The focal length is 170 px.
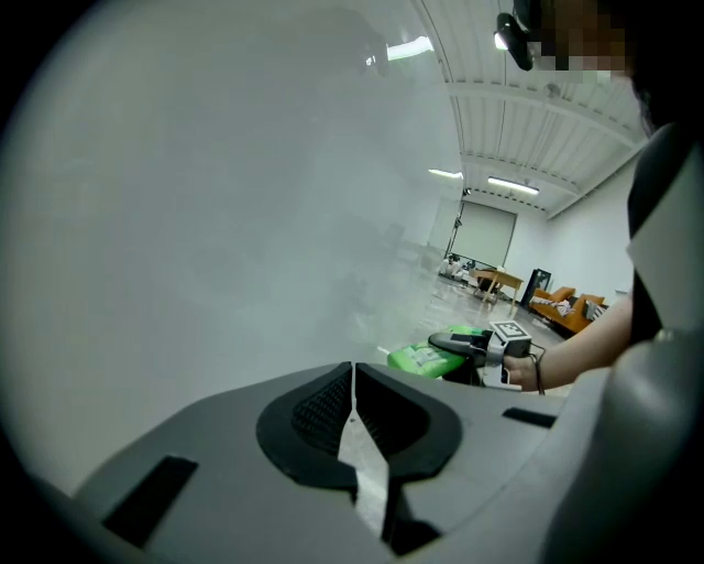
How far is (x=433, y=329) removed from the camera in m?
0.669

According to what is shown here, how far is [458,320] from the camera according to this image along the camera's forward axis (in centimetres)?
91.0

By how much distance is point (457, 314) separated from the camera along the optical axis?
3.342 feet
